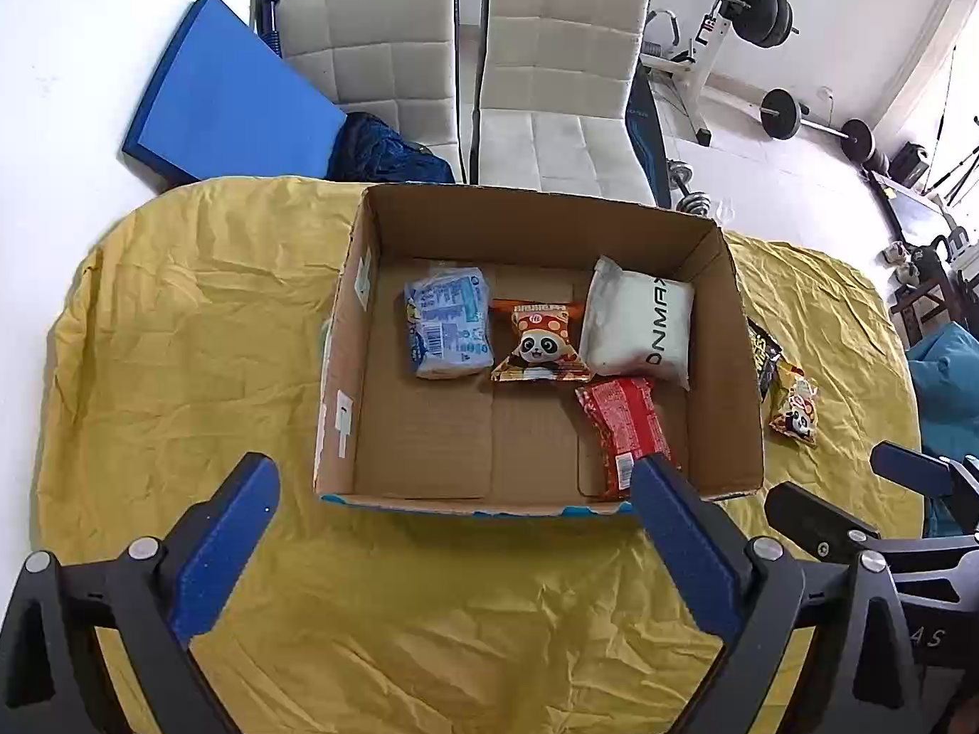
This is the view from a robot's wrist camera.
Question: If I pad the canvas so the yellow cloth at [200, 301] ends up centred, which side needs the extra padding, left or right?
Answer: left

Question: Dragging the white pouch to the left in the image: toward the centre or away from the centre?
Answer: toward the centre

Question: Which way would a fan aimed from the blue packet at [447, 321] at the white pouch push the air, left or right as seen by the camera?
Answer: right

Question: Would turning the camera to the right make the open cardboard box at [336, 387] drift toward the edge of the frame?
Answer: yes

